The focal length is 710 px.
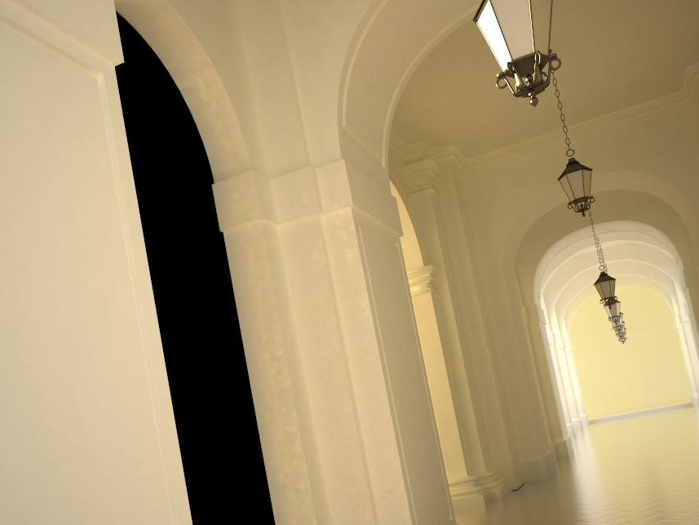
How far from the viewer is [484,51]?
10842 millimetres

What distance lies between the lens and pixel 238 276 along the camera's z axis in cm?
642

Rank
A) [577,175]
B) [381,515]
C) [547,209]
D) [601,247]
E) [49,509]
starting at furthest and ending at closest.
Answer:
1. [601,247]
2. [547,209]
3. [577,175]
4. [381,515]
5. [49,509]

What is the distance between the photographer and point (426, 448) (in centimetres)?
680

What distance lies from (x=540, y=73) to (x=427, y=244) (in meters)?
8.93

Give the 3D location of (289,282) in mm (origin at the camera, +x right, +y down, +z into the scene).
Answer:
(-548, 183, 6565)

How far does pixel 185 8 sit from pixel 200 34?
0.72 ft

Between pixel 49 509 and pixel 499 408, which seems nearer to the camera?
pixel 49 509

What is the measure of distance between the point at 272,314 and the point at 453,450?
7.01m

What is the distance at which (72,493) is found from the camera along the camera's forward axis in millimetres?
2601

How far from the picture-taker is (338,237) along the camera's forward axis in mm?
6558

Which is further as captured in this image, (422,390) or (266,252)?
(422,390)

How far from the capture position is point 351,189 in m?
6.57

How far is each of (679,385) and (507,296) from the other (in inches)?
1069

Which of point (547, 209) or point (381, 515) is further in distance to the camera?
point (547, 209)

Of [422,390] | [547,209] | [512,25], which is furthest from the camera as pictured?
[547,209]

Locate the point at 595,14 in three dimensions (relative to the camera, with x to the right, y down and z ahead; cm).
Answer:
(337, -334, 1042)

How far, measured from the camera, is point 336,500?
6070 mm

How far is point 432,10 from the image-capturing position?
746 centimetres

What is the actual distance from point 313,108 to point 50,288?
436 cm

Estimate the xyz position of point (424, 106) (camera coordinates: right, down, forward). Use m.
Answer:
(1.23, -2.49, 12.20)

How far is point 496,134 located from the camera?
549 inches

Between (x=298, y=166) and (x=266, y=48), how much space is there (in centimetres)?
117
